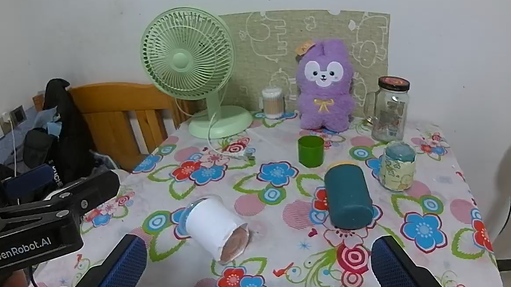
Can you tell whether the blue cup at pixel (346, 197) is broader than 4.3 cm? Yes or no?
Yes

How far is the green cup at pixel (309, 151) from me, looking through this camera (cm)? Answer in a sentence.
The green cup at pixel (309, 151) is at a depth of 50.6 cm.

